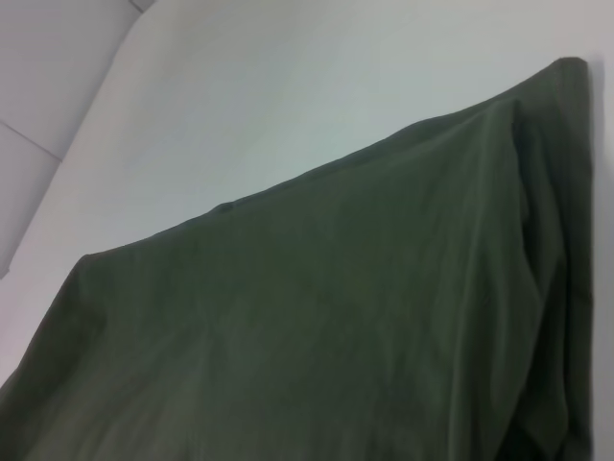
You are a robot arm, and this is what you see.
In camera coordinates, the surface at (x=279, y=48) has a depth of 58.6 centimeters.
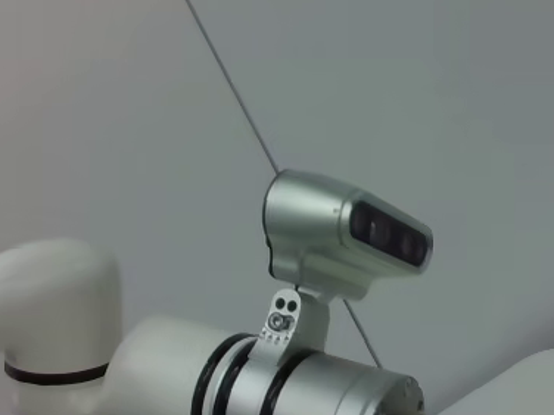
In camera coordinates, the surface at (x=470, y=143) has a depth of 91.2 centimeters.
